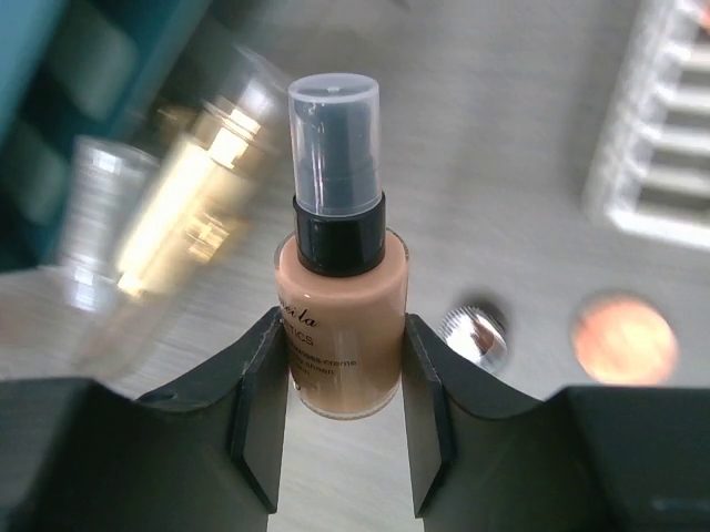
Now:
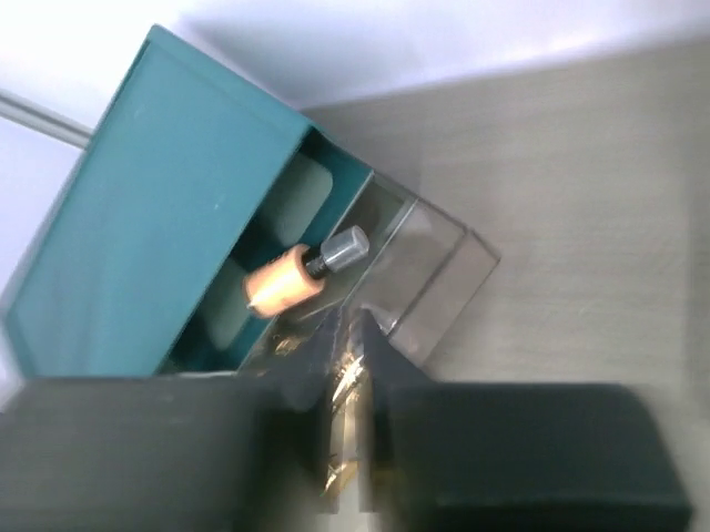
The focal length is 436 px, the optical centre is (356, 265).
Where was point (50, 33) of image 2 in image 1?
out of view
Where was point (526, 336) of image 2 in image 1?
[430, 124]
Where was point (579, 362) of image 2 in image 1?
[475, 151]
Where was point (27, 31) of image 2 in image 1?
out of view
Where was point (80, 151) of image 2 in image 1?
out of view
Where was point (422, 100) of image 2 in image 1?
out of view
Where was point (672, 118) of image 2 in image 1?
out of view
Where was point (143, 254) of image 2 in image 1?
out of view
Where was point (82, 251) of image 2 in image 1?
out of view
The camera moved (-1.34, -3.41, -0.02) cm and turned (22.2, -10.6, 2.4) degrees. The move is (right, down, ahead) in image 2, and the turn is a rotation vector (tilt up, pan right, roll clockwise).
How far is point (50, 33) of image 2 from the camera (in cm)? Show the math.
Same point in image 1: out of view, so can't triangulate
Depth by eye ~ 45.8 cm
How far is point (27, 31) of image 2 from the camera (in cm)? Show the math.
Same point in image 1: out of view, so can't triangulate
Depth by eye ~ 46.1 cm
